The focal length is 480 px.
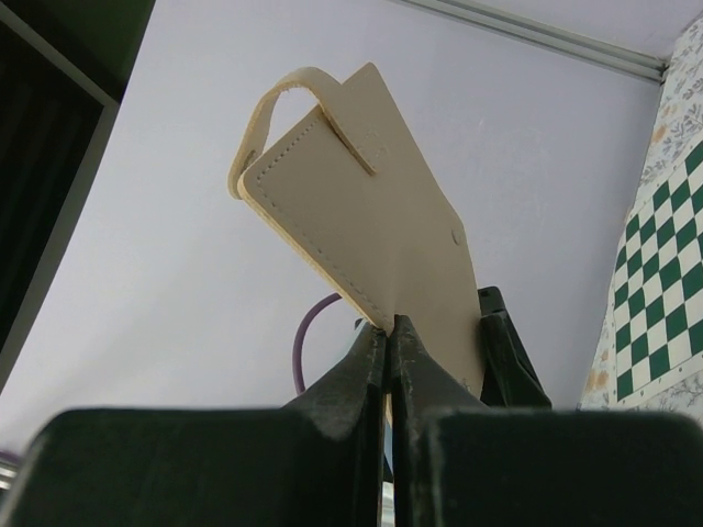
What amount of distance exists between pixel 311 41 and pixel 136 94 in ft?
1.112

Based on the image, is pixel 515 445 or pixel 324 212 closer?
pixel 515 445

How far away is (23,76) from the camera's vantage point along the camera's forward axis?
243.8 cm

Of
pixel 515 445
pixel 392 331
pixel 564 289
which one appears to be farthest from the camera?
pixel 564 289

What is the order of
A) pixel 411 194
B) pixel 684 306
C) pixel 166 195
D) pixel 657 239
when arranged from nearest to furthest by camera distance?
pixel 411 194 → pixel 684 306 → pixel 657 239 → pixel 166 195

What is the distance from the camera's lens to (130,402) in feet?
2.781

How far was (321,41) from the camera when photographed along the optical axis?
90.4 cm

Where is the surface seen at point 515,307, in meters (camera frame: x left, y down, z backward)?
(-0.293, 0.079, -0.823)

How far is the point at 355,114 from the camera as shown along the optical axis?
15.5 cm

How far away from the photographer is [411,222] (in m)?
0.175

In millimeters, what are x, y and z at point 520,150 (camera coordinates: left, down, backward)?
(-312, -208, -855)

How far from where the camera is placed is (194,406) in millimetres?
839

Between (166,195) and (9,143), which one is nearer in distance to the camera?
(166,195)

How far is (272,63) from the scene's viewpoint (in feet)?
2.968

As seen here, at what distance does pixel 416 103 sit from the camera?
2.879ft

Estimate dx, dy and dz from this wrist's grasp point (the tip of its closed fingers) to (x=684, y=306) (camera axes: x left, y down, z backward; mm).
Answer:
(-380, 31, -375)

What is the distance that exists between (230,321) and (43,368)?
33.4 cm

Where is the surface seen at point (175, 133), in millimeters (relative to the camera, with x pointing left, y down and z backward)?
(321, -238, -900)

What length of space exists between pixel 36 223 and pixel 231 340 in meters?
2.238

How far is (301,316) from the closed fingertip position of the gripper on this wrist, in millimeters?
708

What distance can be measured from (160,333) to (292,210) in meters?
0.814

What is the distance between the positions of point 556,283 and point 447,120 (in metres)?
0.359

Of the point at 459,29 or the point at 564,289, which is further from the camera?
the point at 459,29

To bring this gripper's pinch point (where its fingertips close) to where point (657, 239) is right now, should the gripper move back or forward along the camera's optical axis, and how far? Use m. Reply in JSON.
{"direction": "forward", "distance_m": 0.480}

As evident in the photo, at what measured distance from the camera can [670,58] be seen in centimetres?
81.3

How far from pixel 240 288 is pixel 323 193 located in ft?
2.468

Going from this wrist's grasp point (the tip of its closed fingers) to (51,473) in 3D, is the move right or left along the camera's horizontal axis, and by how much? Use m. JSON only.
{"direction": "left", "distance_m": 0.032}
